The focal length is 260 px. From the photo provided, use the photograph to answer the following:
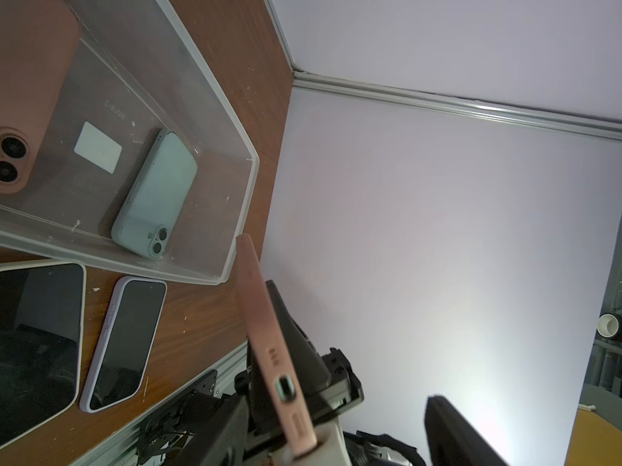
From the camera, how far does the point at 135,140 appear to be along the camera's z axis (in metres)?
0.336

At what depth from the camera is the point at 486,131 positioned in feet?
2.235

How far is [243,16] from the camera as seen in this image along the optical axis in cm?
50.5

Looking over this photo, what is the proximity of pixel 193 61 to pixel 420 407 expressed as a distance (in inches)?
32.71

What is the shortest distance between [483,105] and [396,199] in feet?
1.026

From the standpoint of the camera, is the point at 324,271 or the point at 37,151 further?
the point at 324,271

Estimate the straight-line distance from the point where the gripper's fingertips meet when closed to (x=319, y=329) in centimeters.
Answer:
68.3

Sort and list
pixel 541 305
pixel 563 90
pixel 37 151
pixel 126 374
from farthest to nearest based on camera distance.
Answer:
pixel 541 305, pixel 563 90, pixel 126 374, pixel 37 151

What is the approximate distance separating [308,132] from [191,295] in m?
0.535

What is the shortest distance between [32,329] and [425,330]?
725 millimetres

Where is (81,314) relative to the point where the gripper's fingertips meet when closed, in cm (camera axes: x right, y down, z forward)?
(-24.5, 2.4, 19.6)

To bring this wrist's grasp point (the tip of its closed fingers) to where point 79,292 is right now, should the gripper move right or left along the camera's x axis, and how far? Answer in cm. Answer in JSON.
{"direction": "left", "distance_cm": 24.1}

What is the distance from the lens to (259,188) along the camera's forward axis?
699 mm

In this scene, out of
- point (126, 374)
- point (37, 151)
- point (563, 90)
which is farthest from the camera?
point (563, 90)

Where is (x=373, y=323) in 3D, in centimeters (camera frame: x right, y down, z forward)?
(17.7, 23.9, 71.0)

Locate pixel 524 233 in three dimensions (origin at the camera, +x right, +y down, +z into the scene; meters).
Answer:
(0.562, 0.001, 0.641)

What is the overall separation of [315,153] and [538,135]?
59.6 centimetres

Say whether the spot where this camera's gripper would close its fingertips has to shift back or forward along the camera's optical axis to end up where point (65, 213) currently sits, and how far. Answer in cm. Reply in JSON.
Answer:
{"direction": "forward", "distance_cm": 18.4}

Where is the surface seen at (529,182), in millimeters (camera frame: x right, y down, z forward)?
(577, -125, 647)

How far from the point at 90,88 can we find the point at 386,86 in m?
0.663

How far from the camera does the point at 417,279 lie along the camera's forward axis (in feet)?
2.269

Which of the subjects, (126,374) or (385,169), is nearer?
(126,374)

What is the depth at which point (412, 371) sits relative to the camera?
0.677 meters

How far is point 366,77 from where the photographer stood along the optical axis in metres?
0.722

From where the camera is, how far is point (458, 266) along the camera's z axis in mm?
671

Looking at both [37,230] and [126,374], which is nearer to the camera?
[37,230]

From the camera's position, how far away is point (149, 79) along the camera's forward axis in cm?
32.9
